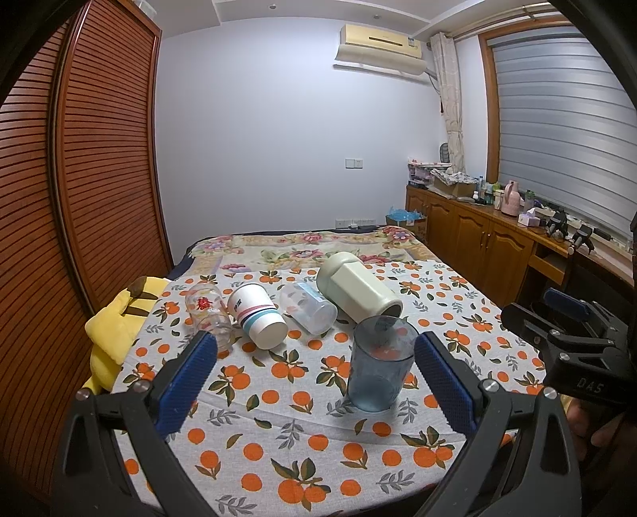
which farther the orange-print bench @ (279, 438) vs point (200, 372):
the orange-print bench @ (279, 438)
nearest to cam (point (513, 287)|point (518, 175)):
point (513, 287)
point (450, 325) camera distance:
37.1cm
